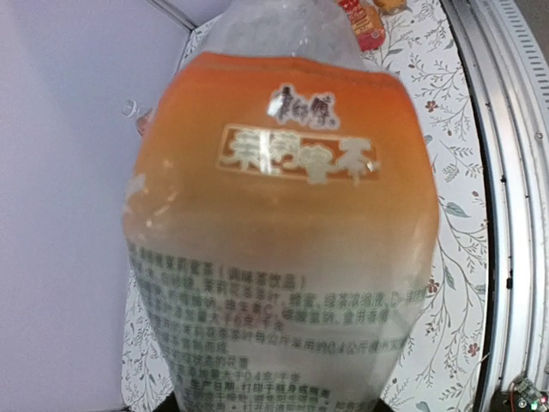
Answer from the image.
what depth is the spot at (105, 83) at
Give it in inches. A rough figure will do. It's 25 inches away.
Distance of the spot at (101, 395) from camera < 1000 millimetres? Yes
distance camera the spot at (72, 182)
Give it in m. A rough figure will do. About 0.56 metres.
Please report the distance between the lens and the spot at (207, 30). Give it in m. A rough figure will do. 0.76 metres, roughly.
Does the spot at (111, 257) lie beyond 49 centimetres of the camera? Yes
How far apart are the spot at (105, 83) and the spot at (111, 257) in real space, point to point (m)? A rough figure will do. My estimate is 0.44 metres.
